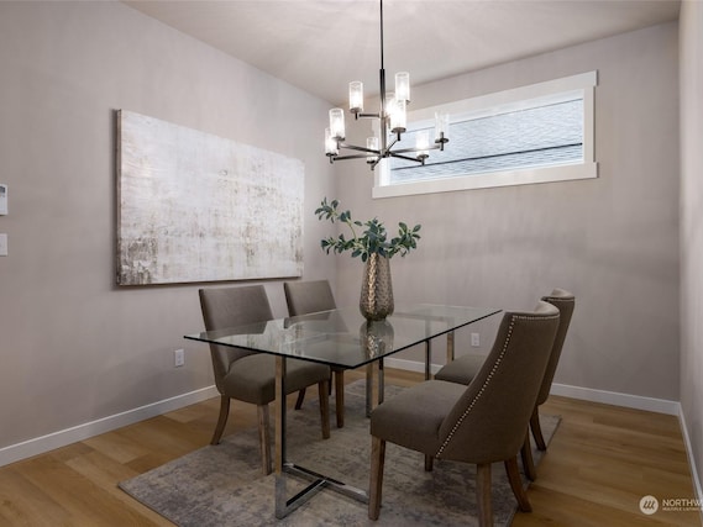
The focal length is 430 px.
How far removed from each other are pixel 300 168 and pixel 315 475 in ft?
9.31

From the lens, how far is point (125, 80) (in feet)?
8.93

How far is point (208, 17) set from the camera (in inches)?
113

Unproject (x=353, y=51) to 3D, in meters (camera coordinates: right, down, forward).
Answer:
(0.02, -1.67, 3.36)

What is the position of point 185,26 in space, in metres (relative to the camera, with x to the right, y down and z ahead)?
(-1.18, -1.68, 2.99)

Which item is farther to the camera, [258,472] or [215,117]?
[215,117]

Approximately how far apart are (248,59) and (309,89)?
2.59 feet

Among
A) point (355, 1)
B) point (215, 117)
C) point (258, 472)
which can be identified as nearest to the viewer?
point (258, 472)

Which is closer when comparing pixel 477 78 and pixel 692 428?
pixel 692 428

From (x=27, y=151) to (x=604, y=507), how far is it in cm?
334

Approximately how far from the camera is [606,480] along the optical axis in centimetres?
213

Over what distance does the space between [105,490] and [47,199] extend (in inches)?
62.2

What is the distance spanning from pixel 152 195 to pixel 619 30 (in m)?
3.52

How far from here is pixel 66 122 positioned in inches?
95.6

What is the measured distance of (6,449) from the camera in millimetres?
2184

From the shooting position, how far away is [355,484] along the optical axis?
2.04 m

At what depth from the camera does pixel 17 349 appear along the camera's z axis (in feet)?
7.32

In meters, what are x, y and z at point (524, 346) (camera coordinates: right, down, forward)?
(0.56, 0.27, 1.42)

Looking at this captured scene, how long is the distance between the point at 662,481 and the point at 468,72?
3276mm

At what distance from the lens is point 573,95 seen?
11.4ft

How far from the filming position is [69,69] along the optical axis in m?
2.44

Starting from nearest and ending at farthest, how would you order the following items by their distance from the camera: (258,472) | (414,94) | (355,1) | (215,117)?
(258,472) → (355,1) → (215,117) → (414,94)

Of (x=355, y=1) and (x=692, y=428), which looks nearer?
(x=692, y=428)
